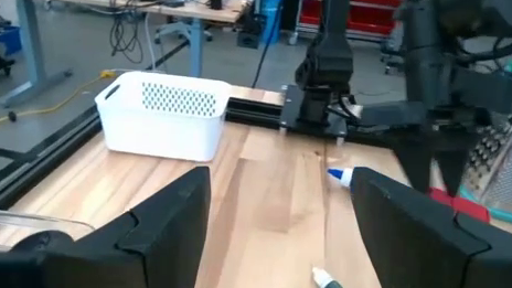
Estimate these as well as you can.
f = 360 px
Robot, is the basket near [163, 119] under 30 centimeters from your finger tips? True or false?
false

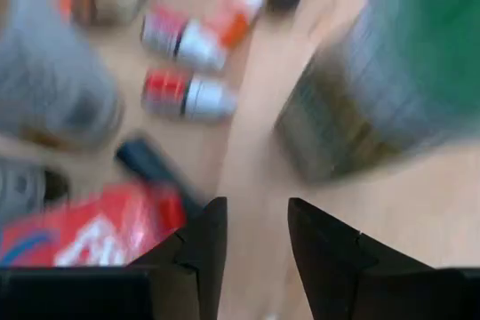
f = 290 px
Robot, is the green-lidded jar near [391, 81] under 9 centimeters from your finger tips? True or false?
true

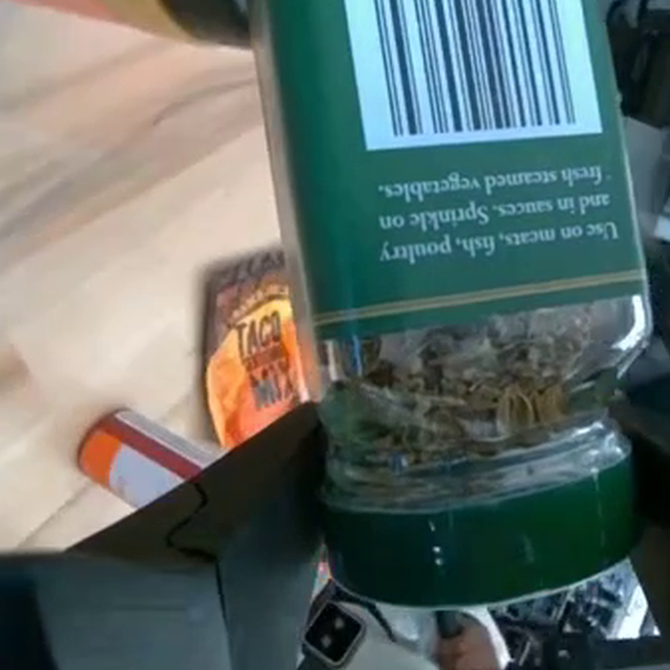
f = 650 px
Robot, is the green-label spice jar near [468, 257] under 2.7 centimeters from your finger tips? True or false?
false

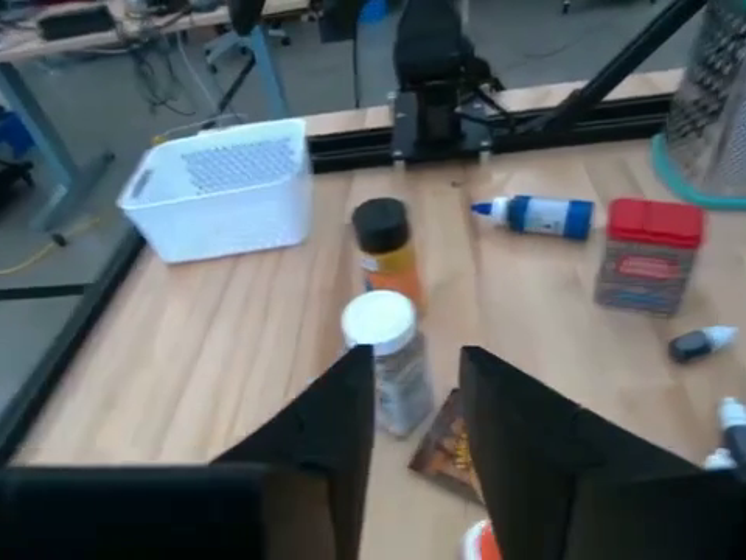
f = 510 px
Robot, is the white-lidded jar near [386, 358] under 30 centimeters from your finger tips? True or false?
true

